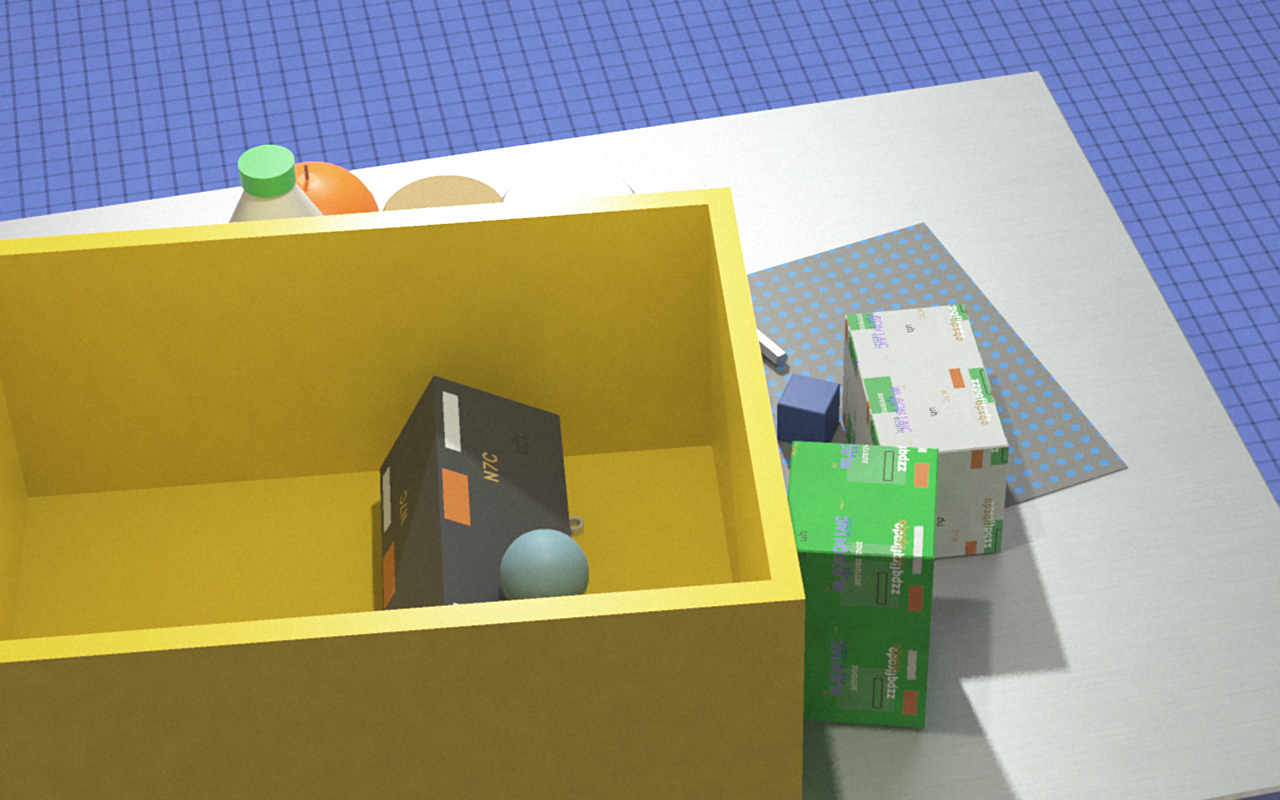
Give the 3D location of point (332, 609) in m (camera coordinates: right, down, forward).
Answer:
(-0.160, 0.109, 1.491)

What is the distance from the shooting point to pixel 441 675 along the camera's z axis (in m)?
1.266

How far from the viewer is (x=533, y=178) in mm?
1715

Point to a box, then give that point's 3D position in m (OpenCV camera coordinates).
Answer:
[865, 578], at (0.107, 0.085, 1.359)

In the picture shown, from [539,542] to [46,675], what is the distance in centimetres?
24.4

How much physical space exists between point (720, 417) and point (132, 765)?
1.230ft

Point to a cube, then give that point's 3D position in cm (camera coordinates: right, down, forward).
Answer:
(808, 410), at (9.2, 0.6, 156.2)

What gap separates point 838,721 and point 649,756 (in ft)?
0.485

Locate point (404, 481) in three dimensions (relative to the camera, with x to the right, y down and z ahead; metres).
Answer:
(-0.121, 0.042, 1.474)

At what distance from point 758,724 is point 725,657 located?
0.158 ft

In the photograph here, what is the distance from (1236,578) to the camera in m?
1.496

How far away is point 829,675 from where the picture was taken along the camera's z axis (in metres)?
1.406

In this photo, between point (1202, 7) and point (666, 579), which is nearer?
point (666, 579)

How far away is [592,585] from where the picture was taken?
59.04 inches

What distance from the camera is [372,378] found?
5.008 feet

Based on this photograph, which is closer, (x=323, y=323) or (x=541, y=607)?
(x=541, y=607)

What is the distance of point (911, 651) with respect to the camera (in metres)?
1.388

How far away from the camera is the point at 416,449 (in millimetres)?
1471

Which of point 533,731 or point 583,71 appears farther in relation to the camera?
point 583,71
